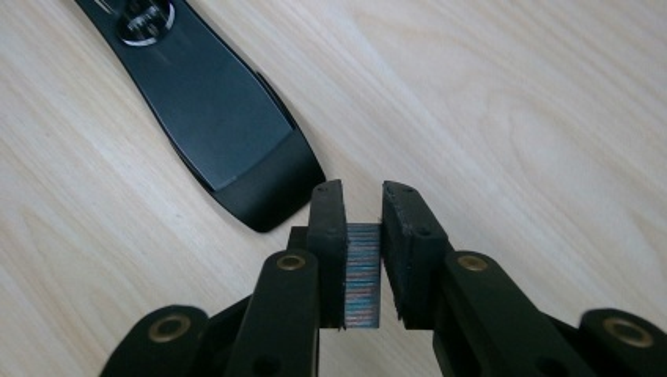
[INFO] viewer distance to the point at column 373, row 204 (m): 0.15
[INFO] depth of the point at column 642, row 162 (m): 0.15
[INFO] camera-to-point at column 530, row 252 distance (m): 0.15
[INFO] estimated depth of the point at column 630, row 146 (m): 0.15
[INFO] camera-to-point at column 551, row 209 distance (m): 0.15
